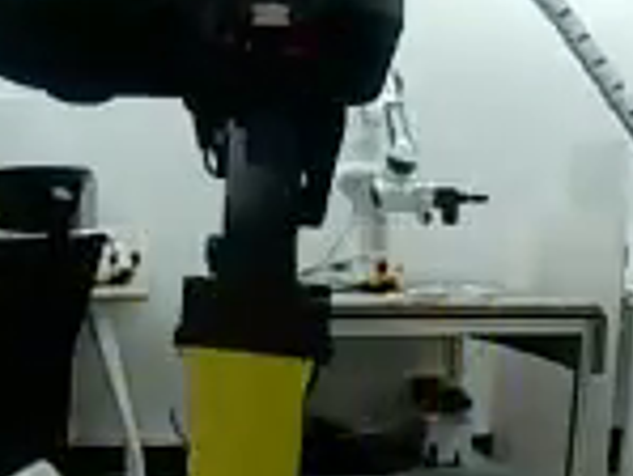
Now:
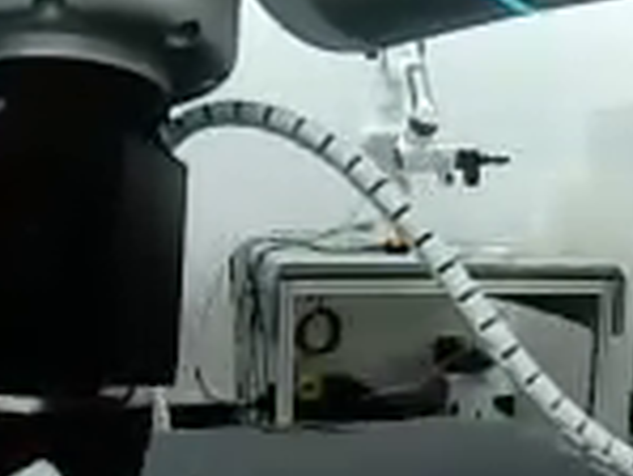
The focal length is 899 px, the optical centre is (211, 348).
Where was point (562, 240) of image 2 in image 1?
[541, 279]
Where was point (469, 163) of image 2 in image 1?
[447, 202]
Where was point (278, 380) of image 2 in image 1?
hidden
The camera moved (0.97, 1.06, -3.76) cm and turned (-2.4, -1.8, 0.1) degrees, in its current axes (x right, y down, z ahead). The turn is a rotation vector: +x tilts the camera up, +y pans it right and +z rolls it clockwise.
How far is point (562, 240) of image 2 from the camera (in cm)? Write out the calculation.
Same point in image 1: (541, 279)
Lens distortion: too large to triangulate
Depth ≈ 292.3 cm
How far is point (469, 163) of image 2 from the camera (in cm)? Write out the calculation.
Same point in image 1: (447, 202)
Lens distortion: too large to triangulate
Depth ≈ 257.1 cm
